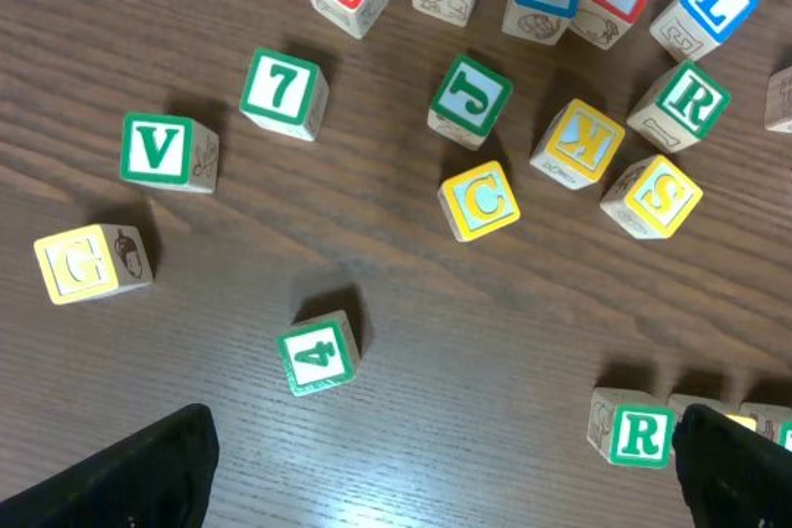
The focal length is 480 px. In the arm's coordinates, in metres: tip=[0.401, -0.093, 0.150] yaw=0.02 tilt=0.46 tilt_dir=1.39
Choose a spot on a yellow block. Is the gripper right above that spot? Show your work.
Yellow block: pixel (478, 203)
Where the gripper would land: (410, 326)
Error right in the picture ≈ 0.030 m
Error up in the picture ≈ 0.062 m
Picture right, in the arm's axes = (cos(yaw), sin(yaw)) = (cos(0.02), sin(0.02)) = (1.000, 0.020)
Picture up, in the arm's axes = (-sin(yaw), cos(yaw)) = (-0.020, 1.000)
Move = error right × picture right + error up × picture up = 0.030 × (1.000, 0.020) + 0.062 × (-0.020, 1.000) = (0.029, 0.063) m
Goal = tip + move = (0.401, -0.093) + (0.029, 0.063) = (0.430, -0.030) m
Distance to move = √(0.029² + 0.063²) = 0.069 m
Lined up (within 0.02 m)? 0.069 ≥ 0.02, so no
